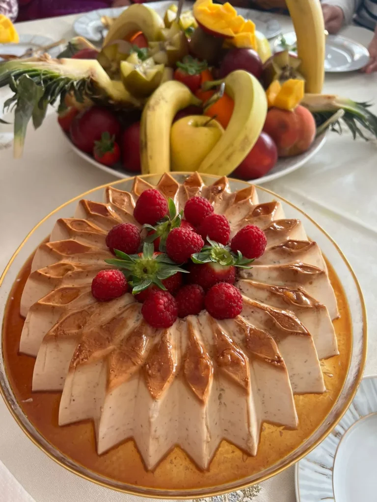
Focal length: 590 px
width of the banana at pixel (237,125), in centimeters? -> It's about 3.6 cm across.
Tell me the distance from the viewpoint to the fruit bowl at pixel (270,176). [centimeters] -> 69.6 cm or so.
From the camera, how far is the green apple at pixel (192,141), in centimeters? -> It's about 68.1 cm away.
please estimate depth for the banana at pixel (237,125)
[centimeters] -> That's 67.3 cm.
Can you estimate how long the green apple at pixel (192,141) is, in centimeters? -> 7.4 cm end to end.
